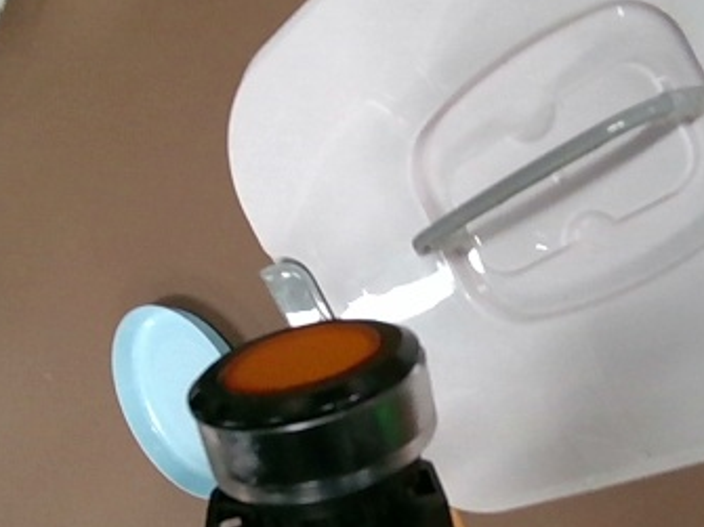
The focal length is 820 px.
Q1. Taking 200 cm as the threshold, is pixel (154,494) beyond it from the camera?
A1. No.

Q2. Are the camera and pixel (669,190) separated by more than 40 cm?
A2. No.

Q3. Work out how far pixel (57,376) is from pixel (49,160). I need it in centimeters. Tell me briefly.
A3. About 24.8 cm apart.

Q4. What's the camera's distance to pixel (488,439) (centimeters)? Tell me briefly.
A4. That's 35.5 cm.

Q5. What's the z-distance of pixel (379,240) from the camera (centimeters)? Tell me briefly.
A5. Its depth is about 36.1 cm.

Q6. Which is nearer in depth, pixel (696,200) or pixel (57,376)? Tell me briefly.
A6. Going with pixel (696,200).

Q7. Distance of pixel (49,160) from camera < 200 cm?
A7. Yes.

